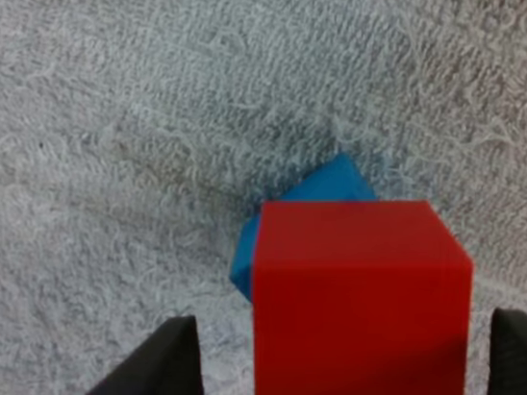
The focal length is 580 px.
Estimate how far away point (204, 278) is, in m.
0.187
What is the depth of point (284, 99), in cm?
16.9
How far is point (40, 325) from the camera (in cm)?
18.8
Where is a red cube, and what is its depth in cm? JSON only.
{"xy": [363, 283], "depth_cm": 10.4}
